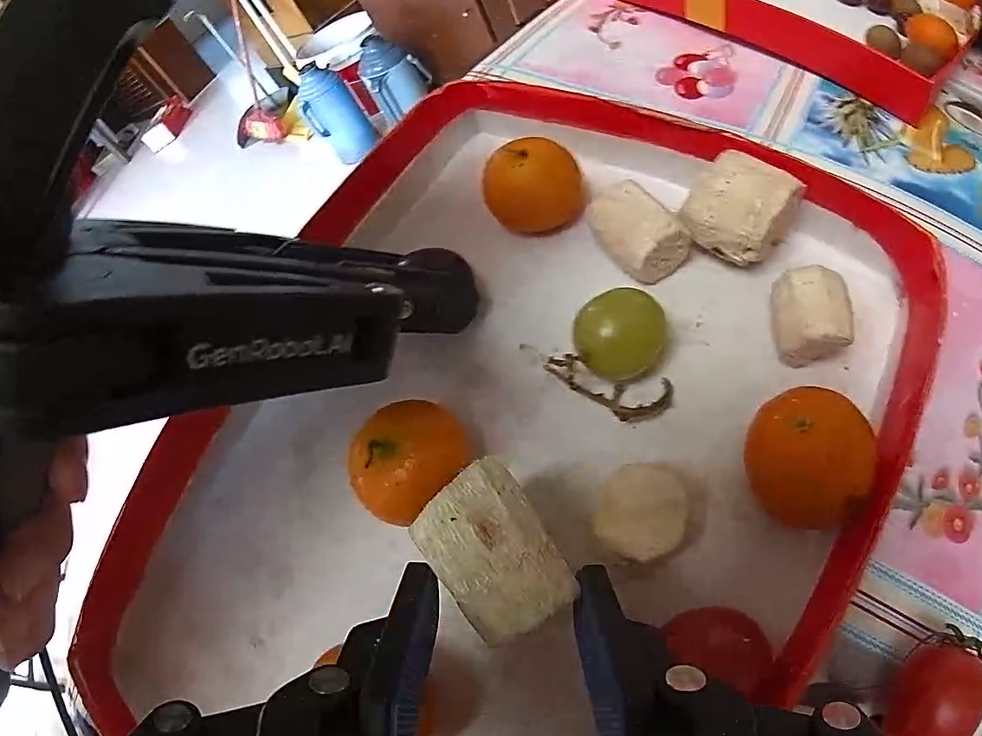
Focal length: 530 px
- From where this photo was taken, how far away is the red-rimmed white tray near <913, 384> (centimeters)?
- around 11.5 centimeters
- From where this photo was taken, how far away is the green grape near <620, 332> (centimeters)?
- around 14.0 centimeters
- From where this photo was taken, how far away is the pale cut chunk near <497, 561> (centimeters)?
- around 10.7 centimeters
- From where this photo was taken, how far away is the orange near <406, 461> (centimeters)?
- around 13.7 centimeters
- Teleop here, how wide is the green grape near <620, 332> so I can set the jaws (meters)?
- around 0.027 meters
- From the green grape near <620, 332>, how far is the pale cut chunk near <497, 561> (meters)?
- around 0.072 meters
